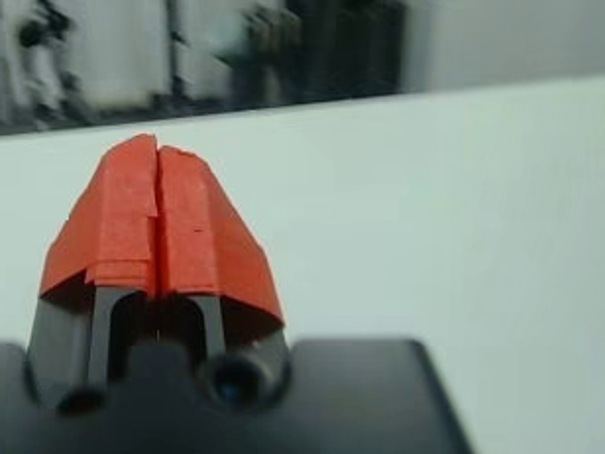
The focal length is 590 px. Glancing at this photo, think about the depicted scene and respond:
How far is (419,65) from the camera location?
3.910 meters

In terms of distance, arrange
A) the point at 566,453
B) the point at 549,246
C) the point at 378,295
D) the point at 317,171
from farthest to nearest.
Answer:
the point at 317,171 → the point at 549,246 → the point at 378,295 → the point at 566,453

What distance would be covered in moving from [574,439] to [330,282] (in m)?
0.129

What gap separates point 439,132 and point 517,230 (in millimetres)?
253

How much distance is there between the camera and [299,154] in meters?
0.561

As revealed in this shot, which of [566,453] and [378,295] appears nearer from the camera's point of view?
[566,453]

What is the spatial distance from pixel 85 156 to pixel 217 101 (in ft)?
11.957

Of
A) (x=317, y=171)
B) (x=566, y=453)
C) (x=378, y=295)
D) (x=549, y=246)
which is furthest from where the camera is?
(x=317, y=171)

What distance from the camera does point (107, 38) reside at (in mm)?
3844

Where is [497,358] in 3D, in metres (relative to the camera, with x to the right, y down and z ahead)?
(0.077, 0.054, 0.270)

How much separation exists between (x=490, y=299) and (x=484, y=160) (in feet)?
0.839

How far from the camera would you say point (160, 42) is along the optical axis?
154.87 inches

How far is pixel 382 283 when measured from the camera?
32.5cm

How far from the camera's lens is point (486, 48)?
12.912ft

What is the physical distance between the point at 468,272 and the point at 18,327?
0.235 m

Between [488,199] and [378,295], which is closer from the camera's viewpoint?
[378,295]

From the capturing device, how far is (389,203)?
0.443 meters

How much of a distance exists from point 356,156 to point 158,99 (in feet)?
12.320

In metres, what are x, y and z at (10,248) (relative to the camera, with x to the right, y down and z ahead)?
(-0.177, 0.014, 0.335)

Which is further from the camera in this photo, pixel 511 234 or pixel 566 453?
pixel 511 234

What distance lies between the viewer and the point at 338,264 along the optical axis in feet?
1.129

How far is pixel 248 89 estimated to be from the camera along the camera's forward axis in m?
3.788

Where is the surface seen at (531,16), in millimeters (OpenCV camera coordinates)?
(1320, -1253, 3905)
